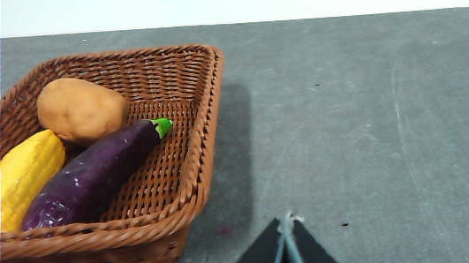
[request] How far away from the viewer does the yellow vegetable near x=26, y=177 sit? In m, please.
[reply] 0.280 meters
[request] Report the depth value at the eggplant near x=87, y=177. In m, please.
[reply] 0.275 meters
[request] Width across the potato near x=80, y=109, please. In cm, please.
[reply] 5.3 centimeters
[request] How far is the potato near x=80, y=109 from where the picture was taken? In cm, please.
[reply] 33.0 centimeters
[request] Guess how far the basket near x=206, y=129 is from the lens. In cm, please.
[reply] 29.7 centimeters
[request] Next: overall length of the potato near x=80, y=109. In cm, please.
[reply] 7.8 centimeters
